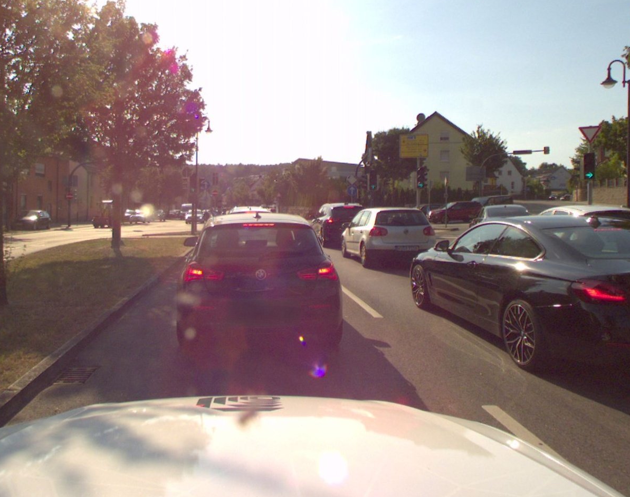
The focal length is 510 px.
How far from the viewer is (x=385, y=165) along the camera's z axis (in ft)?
177

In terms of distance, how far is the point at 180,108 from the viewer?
1585 centimetres

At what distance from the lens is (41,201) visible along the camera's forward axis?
4573cm

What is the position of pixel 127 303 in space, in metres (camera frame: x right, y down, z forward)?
(-2.81, 0.80, 7.28)

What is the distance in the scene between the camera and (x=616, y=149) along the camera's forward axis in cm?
2734

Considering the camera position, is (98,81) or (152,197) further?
(152,197)

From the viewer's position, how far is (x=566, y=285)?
466 centimetres

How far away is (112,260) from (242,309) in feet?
31.5

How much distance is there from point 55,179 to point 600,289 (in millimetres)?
53417

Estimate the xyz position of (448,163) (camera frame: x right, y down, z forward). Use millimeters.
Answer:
(16844, -11393, 71032)

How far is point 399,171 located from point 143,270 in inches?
1763

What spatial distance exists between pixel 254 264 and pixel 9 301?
4080 millimetres

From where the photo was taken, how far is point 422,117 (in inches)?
3023

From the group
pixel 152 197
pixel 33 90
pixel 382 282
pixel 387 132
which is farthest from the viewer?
pixel 152 197

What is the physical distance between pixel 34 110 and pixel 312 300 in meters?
4.70

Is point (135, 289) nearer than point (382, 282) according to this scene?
Yes

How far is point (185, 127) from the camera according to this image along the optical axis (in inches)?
630

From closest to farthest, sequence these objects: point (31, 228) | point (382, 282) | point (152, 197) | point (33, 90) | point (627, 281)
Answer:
point (627, 281), point (33, 90), point (382, 282), point (31, 228), point (152, 197)

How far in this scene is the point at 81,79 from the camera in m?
6.31

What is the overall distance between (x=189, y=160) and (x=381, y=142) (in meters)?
41.5

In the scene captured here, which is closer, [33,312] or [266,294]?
[266,294]

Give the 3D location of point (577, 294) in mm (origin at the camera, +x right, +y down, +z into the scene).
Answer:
(2063, 346, 4636)

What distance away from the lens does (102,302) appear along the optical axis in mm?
7236
